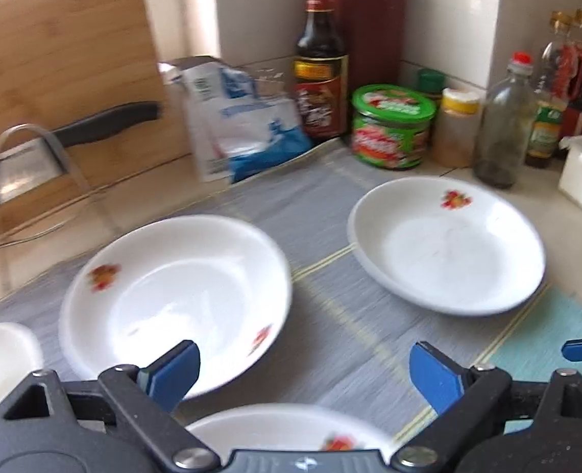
Please tell me the depth of point 551,403 as seen from the camera. Use a full sentence.
Answer: The z-distance from the camera to point 551,403 is 6.5 centimeters.
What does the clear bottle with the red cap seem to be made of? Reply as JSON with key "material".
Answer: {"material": "clear glass or plastic"}
the depth at the spot near 29,82? Use a full sentence.
Answer: The spot near 29,82 sits 29.2 centimeters from the camera.
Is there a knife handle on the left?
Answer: Yes, a black knife handle is on the left.
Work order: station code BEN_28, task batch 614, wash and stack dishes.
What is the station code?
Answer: The station code is BEN_28.
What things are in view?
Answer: White plates, bottles, a green-lidded tub, a plastic bag, a knife, gripper fingers
Between the spot near 29,82 and point 556,44, how far is it? Use a full sentence.
Answer: The estimated distance from the spot near 29,82 to point 556,44 is 63.0 centimeters.
